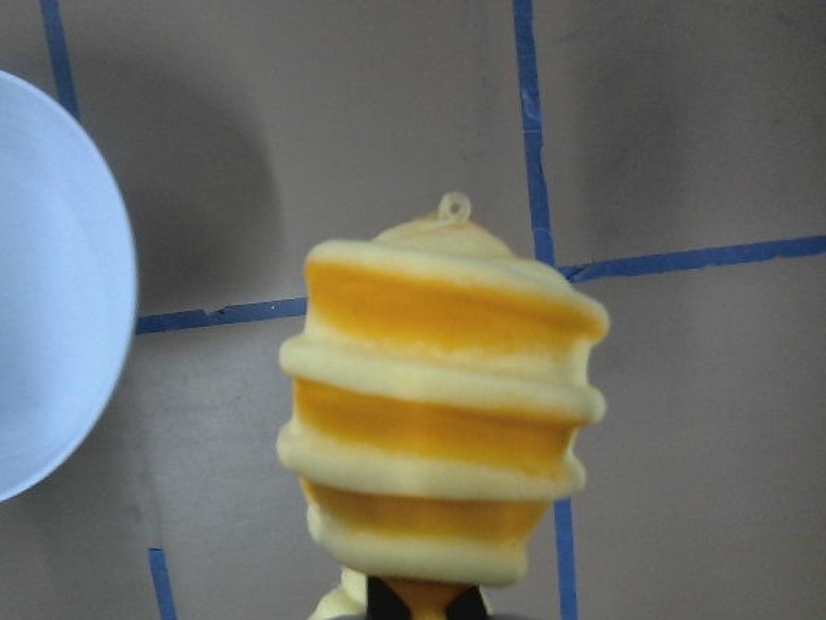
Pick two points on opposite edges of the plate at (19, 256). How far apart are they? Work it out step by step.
Physical span ≈ 20.2 cm
Edge pixels: (19, 78), (19, 492)
Apparent span = 492 - 78 = 414 px
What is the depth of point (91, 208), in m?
0.364
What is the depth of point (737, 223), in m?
0.356
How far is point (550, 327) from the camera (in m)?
0.119
